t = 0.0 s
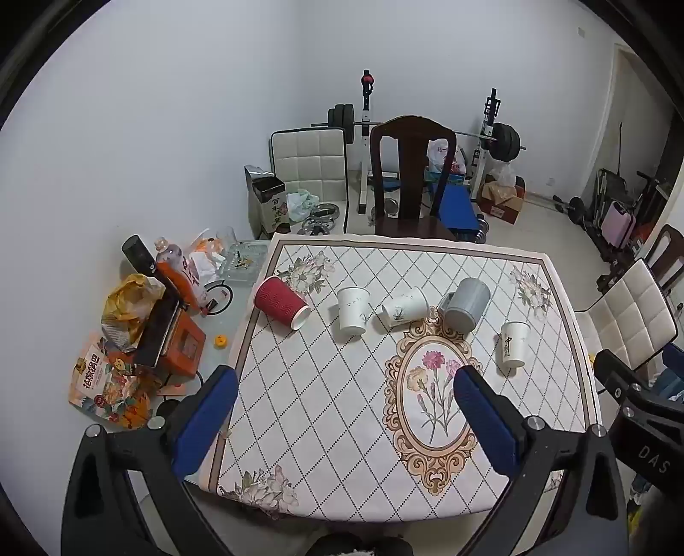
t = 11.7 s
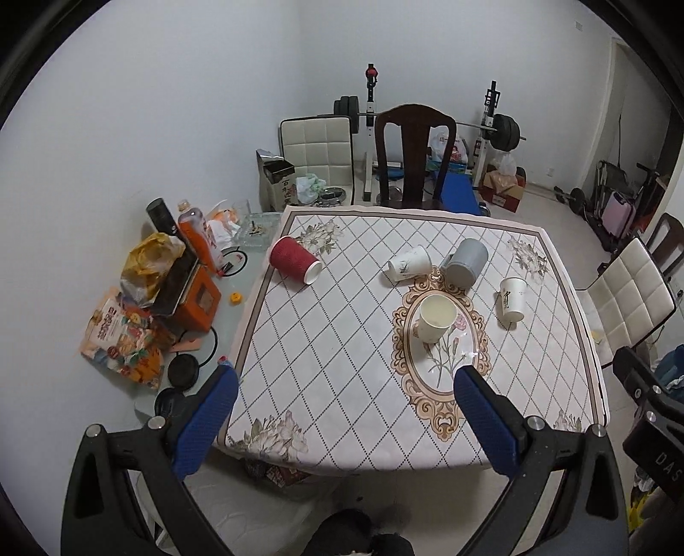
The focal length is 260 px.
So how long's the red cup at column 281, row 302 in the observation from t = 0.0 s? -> About 13.0 centimetres
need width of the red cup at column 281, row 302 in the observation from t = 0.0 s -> About 7.9 centimetres
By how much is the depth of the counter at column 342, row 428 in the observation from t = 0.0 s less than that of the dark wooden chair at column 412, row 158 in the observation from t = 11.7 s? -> 77.9 centimetres
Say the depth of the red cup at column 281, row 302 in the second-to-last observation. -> About 56.1 centimetres
